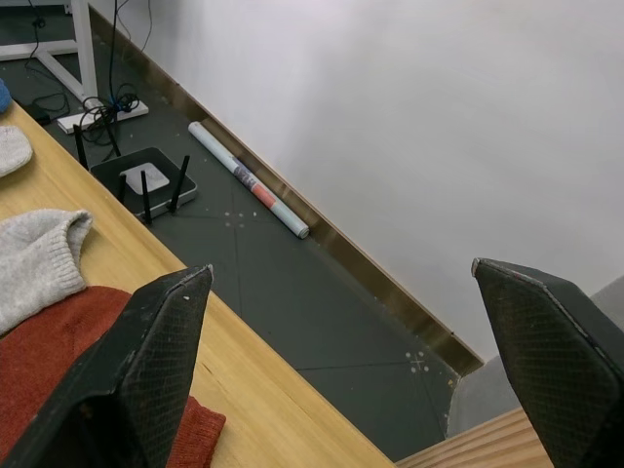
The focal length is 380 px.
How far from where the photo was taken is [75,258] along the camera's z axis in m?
0.267

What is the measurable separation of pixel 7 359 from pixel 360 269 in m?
1.007

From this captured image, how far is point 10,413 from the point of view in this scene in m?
0.199

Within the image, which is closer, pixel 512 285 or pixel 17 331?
pixel 512 285

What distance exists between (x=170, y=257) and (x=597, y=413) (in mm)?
281

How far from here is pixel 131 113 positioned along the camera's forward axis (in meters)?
1.301

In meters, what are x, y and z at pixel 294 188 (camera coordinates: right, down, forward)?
(-0.056, -0.143, 1.213)

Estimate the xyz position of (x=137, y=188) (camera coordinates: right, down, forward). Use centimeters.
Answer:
(-50.2, -12.8, 108.0)

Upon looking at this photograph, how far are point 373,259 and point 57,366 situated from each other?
3.243 feet

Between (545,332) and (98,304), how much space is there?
260 mm

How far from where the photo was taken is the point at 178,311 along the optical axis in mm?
79

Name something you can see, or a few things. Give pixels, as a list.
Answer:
- router (146,176)

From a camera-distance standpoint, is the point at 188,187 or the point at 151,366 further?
the point at 188,187

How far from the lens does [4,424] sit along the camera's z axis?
7.71 inches

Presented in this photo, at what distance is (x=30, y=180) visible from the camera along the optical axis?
0.298 m

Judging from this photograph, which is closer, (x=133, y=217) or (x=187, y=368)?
(x=187, y=368)

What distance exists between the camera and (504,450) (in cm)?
27.0

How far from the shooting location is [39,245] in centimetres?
25.8
